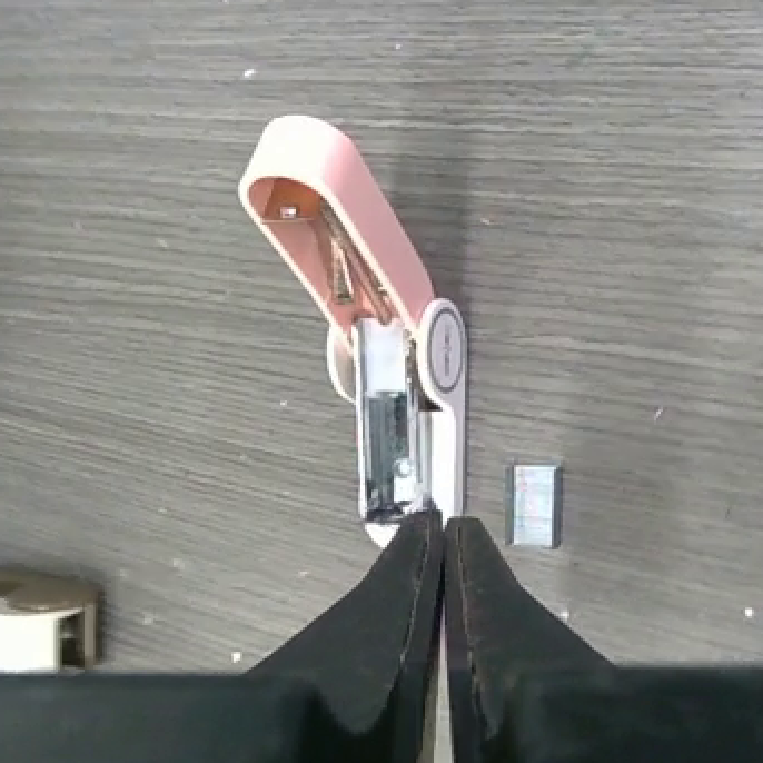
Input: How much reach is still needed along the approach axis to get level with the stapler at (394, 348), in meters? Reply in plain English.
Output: The forward distance from the fingertips along the gripper's axis to the stapler at (394, 348) is 0.071m.
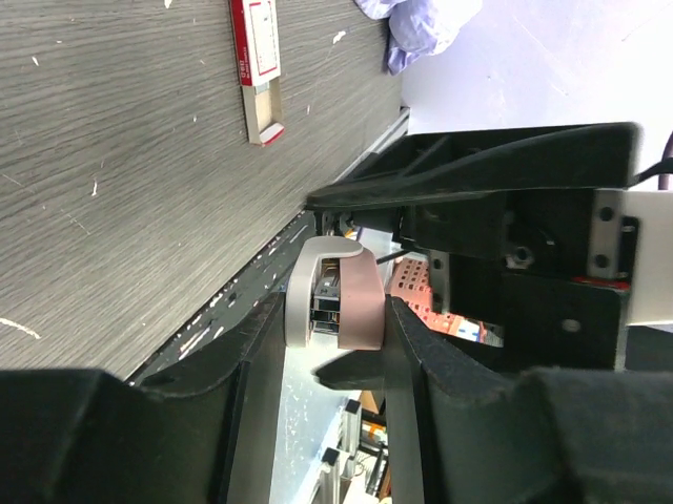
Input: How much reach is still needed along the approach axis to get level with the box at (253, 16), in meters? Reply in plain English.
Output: The forward distance from the fingertips along the gripper's axis to the box at (253, 16) is 0.198m.
